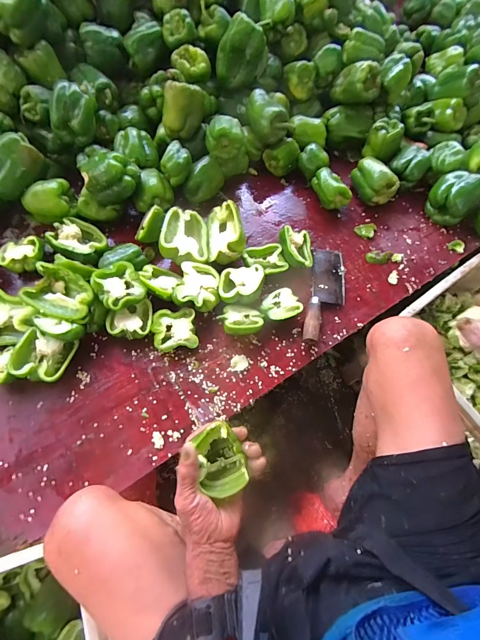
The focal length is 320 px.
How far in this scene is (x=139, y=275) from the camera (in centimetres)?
55.8

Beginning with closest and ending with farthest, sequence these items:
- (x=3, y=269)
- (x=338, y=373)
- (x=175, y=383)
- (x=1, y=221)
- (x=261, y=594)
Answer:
(x=261, y=594), (x=175, y=383), (x=3, y=269), (x=1, y=221), (x=338, y=373)

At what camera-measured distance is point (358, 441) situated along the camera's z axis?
0.547 m

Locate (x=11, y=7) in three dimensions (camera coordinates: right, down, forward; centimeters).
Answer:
(-39.8, -54.3, 55.1)

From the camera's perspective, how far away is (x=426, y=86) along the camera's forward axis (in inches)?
31.22

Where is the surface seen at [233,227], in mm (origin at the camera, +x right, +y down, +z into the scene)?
(-13, -184, 633)

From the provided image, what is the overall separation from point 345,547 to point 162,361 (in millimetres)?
380

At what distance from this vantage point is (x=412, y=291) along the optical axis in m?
0.673

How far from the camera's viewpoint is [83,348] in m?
0.547

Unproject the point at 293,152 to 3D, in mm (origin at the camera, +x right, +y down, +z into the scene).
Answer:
(122, -381, 719)

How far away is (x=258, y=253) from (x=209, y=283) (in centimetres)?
13.4

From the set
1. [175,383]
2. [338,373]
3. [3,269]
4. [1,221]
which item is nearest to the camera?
[175,383]

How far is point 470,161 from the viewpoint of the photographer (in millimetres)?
723

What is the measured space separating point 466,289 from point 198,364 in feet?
2.206

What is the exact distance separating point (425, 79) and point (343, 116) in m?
0.264

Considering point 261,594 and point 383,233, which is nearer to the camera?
point 261,594

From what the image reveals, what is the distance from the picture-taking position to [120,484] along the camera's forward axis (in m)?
0.476

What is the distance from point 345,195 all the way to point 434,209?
216 mm

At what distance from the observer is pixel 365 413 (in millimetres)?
527

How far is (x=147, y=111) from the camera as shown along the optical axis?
707 mm

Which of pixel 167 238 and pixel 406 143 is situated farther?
pixel 406 143

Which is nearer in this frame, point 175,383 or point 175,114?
point 175,383

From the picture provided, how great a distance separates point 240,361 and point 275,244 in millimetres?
258
